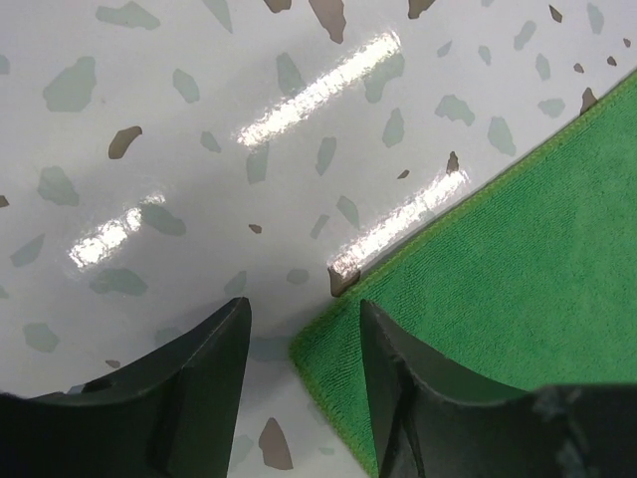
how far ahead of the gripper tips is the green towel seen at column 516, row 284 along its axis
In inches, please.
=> about 1.1 inches
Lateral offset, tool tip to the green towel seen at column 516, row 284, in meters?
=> 0.100 meters right
